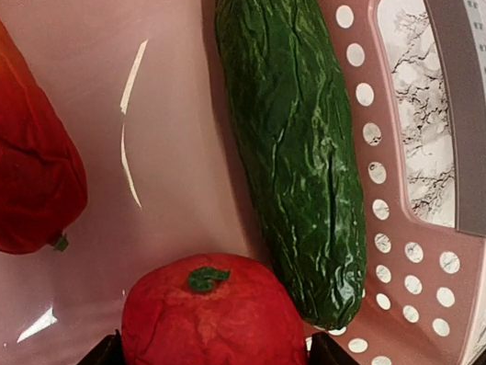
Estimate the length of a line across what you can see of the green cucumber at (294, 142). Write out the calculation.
Real size ≈ 3.9 cm
Edge pixels: (239, 153), (352, 132)
Apparent size = √((352 − 239)² + (153 − 132)²) = 115 px
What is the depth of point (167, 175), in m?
0.115
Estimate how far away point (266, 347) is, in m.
0.074
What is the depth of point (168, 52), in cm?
10.8
